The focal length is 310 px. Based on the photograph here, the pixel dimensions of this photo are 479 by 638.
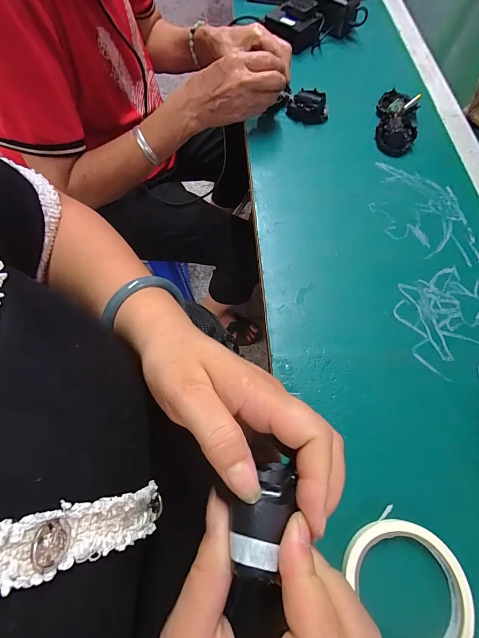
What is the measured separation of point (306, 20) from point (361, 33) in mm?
98

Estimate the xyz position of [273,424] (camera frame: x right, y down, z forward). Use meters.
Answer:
(0.017, 0.054, 0.158)

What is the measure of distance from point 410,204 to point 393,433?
283mm

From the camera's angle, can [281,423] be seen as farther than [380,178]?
No

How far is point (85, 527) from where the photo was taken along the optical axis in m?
0.134

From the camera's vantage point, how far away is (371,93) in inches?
18.09

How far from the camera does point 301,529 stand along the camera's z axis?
0.461ft

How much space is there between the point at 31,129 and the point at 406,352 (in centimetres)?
53.3

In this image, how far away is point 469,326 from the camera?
326 mm

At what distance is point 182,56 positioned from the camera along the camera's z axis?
21.36 inches

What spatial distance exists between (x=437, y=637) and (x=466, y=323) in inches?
10.56

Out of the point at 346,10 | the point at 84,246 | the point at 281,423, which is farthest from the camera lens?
the point at 346,10

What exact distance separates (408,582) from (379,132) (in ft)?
1.649

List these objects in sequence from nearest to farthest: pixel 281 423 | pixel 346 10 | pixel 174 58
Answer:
1. pixel 281 423
2. pixel 346 10
3. pixel 174 58

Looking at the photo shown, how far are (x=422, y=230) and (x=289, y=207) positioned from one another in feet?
0.540

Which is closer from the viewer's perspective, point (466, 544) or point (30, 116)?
point (466, 544)

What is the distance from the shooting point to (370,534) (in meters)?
0.245

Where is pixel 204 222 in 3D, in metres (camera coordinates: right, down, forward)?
(-0.072, -0.199, 0.635)

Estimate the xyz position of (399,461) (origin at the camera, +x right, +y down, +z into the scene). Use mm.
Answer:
(145, 129, 278)

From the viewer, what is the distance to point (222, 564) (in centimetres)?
14.2

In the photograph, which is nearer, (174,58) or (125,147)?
(125,147)

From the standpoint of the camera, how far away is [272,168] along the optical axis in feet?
1.366

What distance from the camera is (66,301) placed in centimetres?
19.5
